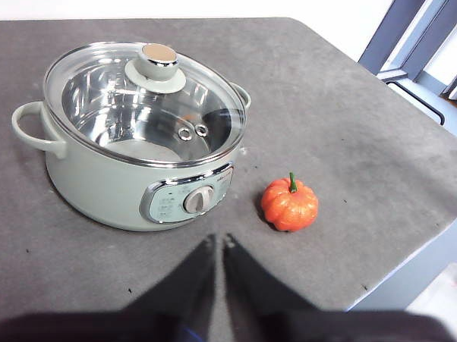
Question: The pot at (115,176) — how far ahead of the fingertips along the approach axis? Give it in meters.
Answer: 0.216 meters.

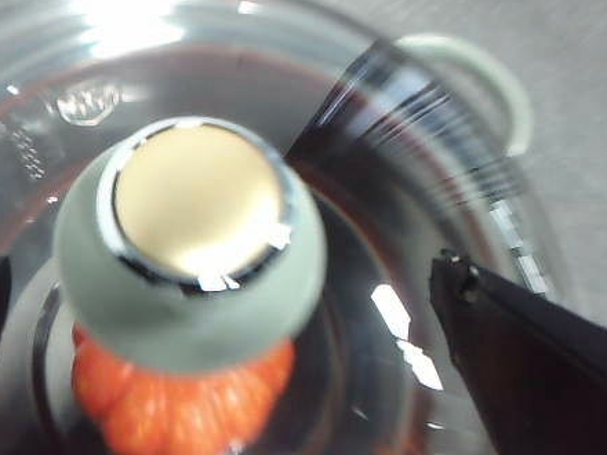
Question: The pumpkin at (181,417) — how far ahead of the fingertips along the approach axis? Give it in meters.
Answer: 0.047 meters.

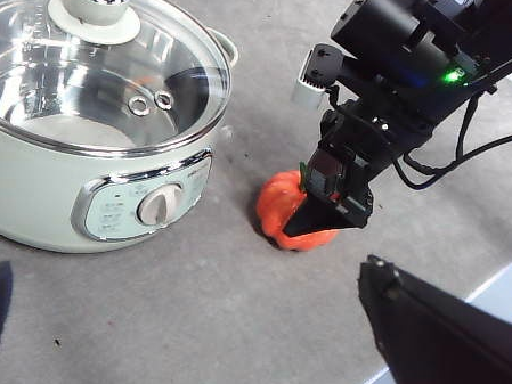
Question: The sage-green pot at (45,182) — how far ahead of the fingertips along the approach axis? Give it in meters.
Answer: 0.220 meters.

